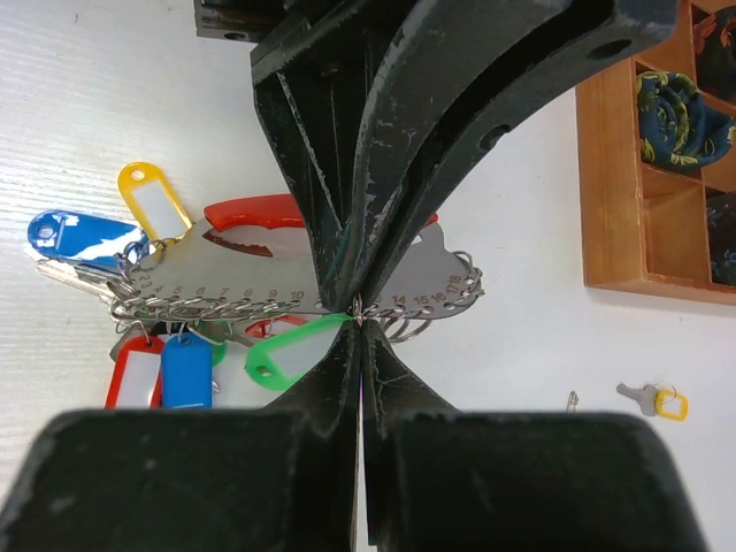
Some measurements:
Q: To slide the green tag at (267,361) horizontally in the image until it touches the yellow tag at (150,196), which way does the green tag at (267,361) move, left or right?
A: left
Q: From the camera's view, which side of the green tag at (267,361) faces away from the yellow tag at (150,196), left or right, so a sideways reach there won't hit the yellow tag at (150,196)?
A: right
